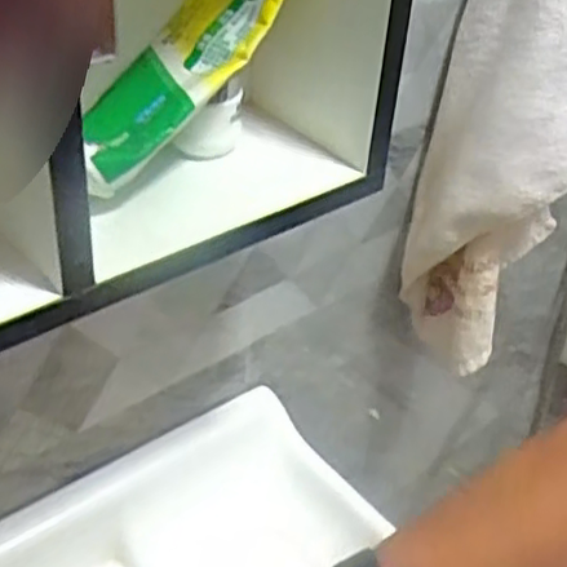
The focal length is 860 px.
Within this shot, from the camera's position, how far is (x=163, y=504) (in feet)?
2.111

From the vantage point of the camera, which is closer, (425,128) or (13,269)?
(13,269)

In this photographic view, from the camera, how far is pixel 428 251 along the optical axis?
2.303ft

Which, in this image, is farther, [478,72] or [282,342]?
[282,342]

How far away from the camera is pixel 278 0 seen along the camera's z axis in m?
0.425

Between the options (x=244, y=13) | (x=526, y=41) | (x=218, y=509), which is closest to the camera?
(x=244, y=13)

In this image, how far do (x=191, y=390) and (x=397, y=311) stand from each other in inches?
9.26

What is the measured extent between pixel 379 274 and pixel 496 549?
16.30 inches

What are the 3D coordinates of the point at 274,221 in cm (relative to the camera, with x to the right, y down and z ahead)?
(-0.5, -3.2, 44.2)

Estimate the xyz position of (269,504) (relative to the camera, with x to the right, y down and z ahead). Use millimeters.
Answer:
(-11, 166, 652)

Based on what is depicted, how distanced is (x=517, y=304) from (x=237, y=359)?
0.517 metres

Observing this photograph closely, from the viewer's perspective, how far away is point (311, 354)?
75.0cm

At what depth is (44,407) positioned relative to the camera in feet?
1.880

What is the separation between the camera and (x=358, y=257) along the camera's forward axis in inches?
28.18

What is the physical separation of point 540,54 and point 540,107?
37mm

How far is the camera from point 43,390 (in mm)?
565

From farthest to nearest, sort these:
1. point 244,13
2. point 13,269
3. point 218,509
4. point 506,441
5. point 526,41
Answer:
point 506,441
point 218,509
point 526,41
point 244,13
point 13,269

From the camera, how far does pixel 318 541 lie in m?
0.644

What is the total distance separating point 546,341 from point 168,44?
790 millimetres

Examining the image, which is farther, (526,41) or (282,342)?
(282,342)

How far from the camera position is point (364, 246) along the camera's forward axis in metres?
0.710

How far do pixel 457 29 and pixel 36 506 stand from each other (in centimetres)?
45.7

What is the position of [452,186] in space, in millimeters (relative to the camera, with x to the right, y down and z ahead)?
(133, -76, 666)
